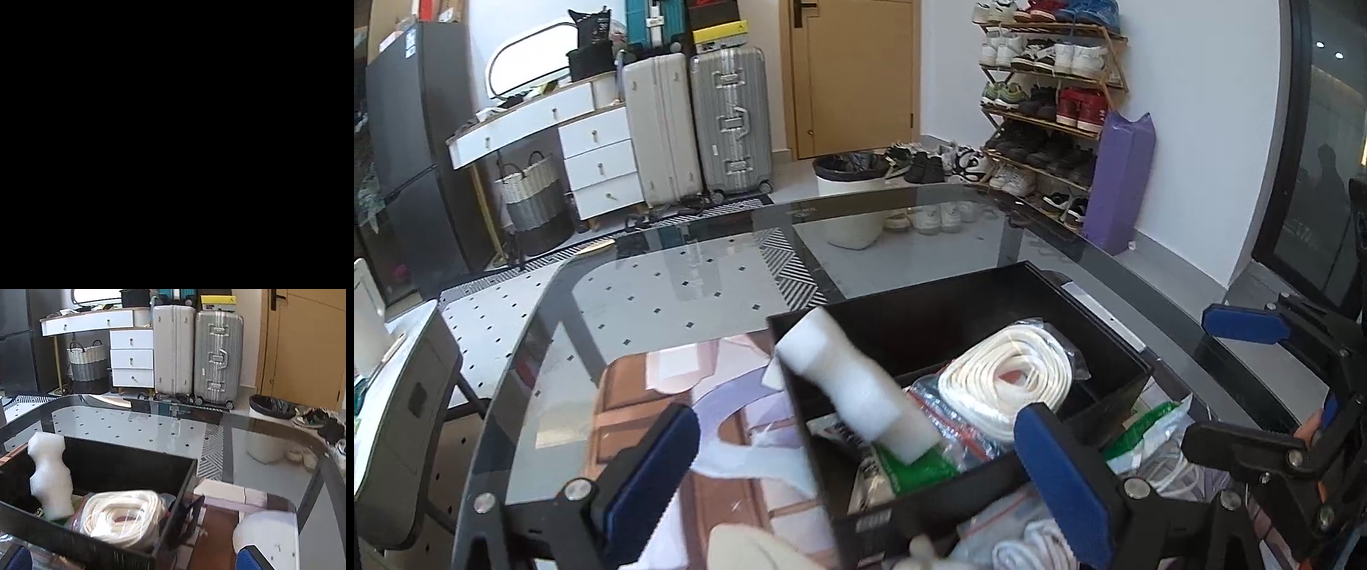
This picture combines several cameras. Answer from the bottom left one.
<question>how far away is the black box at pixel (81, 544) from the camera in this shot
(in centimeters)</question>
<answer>14.3</answer>
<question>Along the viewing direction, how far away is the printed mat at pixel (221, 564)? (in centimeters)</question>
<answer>20.7</answer>
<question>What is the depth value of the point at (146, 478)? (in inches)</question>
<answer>9.8</answer>
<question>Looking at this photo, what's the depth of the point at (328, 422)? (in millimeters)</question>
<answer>1621</answer>
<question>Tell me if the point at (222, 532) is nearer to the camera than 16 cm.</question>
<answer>no</answer>
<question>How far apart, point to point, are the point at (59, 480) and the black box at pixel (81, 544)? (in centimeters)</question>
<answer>10.0</answer>
